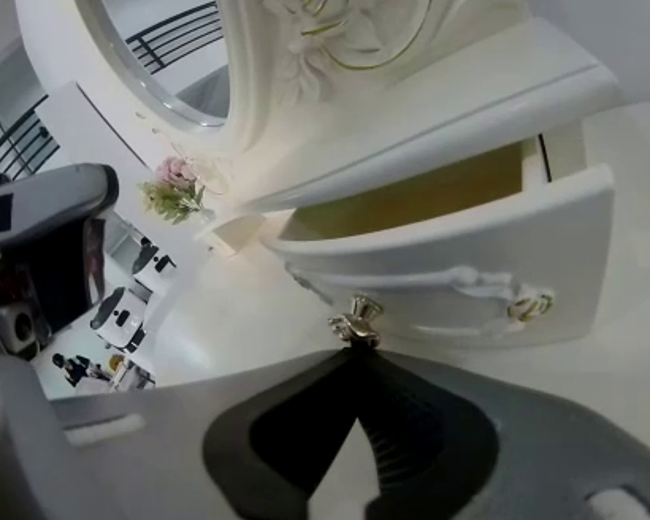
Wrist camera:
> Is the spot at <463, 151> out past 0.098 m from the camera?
no
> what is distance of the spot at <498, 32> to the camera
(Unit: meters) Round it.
0.09 m
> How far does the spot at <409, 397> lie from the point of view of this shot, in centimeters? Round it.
7 cm
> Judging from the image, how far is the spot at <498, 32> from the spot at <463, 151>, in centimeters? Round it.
14 cm
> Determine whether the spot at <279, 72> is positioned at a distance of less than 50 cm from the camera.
yes
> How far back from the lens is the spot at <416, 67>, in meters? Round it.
0.14 m
